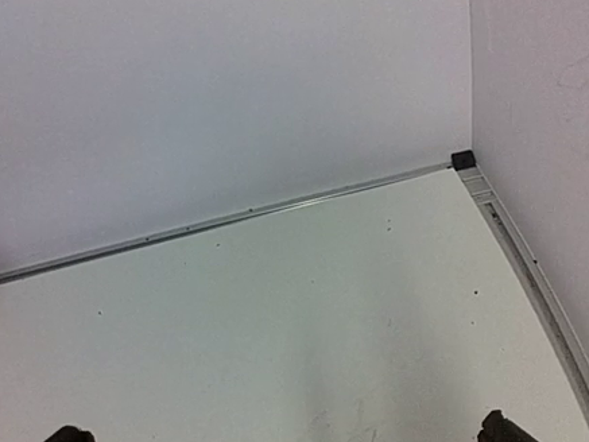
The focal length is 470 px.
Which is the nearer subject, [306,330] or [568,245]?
[568,245]

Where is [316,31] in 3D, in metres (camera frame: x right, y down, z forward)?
(0.024, -0.204, 0.472)

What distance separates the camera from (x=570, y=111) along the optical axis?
1.065ft

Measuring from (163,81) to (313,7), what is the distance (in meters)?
0.186

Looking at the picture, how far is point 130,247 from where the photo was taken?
618 millimetres

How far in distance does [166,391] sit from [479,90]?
48.0 centimetres

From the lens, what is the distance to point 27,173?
55.9 centimetres

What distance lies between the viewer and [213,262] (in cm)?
54.4

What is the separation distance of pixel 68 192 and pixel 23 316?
18.3 cm

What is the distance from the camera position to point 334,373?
0.403 m

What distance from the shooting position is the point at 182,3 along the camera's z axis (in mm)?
438

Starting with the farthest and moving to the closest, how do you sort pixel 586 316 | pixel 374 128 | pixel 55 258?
pixel 55 258
pixel 374 128
pixel 586 316

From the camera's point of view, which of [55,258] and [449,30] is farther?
[55,258]

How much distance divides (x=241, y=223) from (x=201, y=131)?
0.126 metres

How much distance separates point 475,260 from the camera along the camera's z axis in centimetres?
45.4

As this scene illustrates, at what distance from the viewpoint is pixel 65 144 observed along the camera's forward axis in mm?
537

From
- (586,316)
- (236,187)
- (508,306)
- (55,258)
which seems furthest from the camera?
(55,258)

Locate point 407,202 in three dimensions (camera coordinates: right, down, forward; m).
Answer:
(0.133, -0.021, 0.537)

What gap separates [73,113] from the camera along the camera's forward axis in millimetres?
510

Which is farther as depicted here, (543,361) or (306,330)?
(306,330)

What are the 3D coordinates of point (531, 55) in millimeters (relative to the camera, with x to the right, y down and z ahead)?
(213, -148, 363)

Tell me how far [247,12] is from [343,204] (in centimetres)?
25.1

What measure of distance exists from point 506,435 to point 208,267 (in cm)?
47.5
